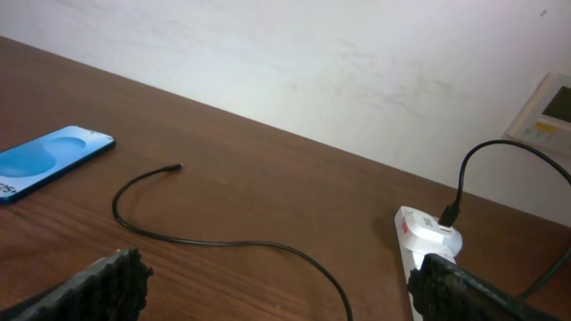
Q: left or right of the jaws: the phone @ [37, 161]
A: left
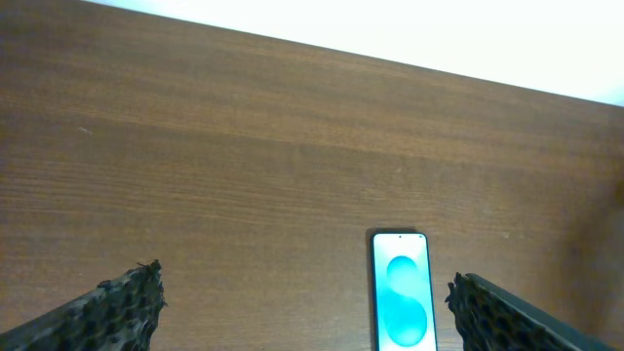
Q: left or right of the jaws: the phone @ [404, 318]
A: right
